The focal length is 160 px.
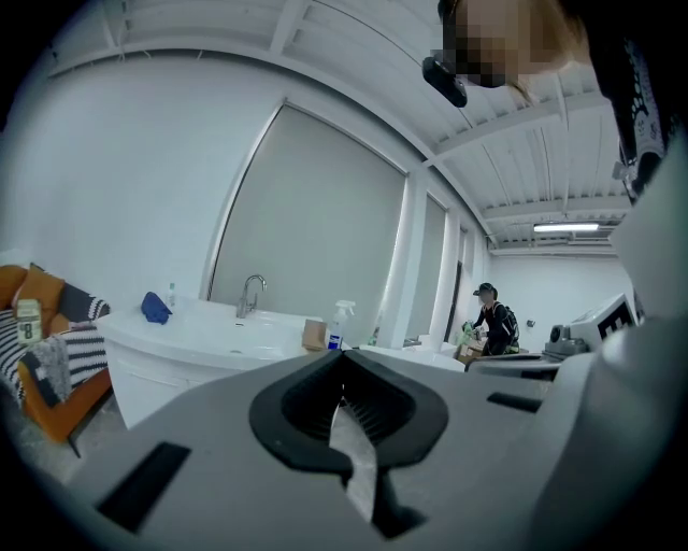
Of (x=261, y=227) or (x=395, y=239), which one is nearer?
(x=261, y=227)

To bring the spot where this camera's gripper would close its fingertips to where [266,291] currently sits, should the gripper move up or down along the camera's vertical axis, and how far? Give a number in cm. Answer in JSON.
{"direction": "down", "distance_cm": 7.0}

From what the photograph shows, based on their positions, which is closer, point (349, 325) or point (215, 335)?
point (215, 335)

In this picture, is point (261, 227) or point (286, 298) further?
point (286, 298)

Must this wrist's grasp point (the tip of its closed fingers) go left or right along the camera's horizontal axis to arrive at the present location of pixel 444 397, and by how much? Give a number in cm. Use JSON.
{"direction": "right", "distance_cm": 2.7}

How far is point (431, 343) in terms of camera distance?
217.0cm

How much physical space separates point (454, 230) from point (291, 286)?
8.360 feet

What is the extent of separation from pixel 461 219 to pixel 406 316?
2267mm

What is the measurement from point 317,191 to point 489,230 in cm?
389.9

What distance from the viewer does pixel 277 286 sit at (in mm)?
1149

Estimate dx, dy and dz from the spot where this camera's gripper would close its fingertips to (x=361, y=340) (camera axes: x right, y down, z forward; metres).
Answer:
(0.187, 0.627, 1.475)

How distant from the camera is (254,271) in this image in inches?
41.66

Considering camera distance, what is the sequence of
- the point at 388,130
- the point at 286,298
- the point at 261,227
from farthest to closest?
the point at 388,130, the point at 286,298, the point at 261,227

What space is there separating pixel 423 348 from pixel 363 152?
2.707m

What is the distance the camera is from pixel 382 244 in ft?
5.461

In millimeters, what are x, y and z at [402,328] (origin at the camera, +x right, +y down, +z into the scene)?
(643, 588, 1639)

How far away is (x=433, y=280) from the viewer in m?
2.220

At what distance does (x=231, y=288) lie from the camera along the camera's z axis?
0.982 metres

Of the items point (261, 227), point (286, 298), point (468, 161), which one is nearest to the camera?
point (261, 227)

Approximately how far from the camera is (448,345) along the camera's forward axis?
2399mm

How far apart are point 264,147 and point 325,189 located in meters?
0.605

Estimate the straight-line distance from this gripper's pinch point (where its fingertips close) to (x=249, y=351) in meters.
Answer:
0.835

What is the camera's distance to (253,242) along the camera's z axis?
1046 millimetres

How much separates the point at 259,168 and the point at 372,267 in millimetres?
1314

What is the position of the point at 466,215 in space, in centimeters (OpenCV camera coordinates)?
(223.4, -105.6, 244.5)

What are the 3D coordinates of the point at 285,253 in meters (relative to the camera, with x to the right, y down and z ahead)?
(-0.425, -0.153, 1.168)

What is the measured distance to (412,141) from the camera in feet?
4.786
